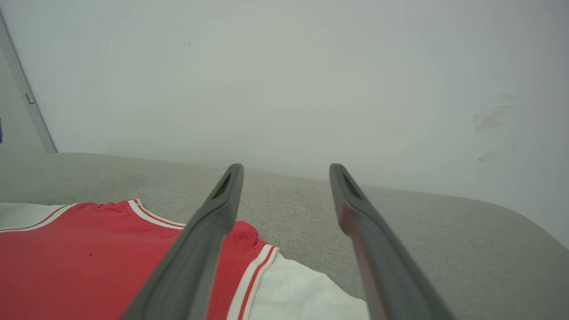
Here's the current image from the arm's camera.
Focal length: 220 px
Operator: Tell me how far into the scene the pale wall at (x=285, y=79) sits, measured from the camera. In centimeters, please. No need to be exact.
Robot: Looks like 53 centimeters.
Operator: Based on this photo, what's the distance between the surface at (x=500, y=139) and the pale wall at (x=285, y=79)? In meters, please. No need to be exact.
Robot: Roughly 0.53 meters.
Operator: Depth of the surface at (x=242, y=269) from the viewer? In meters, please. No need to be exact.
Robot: Looks like 0.22 meters.
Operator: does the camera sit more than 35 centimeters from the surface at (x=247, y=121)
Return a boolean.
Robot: True
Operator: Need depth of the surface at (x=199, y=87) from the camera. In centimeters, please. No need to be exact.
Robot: Close to 58 centimeters.
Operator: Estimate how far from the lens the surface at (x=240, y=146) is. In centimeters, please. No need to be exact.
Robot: Looks like 63 centimeters.
